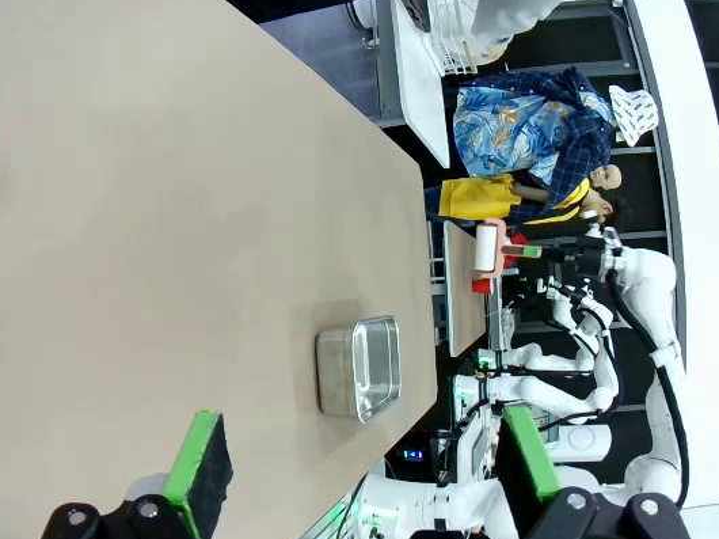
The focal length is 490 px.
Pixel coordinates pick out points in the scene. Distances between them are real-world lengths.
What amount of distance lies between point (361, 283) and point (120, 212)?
475mm

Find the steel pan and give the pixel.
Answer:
[362,368]

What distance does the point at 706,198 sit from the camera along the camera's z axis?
3661 mm

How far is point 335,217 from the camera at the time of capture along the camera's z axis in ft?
2.258

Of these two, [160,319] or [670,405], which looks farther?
[670,405]

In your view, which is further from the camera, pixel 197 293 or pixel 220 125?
pixel 220 125

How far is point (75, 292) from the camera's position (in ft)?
0.918

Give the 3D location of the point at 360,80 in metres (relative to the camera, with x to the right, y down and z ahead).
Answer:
(0.005, -1.199, 2.983)

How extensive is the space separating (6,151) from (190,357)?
8.61 inches

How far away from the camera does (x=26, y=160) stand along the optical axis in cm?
24.6

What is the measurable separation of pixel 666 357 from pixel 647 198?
402.9 centimetres

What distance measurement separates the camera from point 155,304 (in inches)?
13.77

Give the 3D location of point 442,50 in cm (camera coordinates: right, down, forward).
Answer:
(30.8, -81.0, 168.9)

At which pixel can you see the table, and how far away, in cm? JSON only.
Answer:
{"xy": [101, 223], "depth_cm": 30.5}

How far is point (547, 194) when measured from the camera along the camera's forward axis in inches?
70.46

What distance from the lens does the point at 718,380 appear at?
3517 mm

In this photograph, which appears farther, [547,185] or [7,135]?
[547,185]

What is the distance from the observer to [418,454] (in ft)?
8.249

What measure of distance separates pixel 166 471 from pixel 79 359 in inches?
4.69
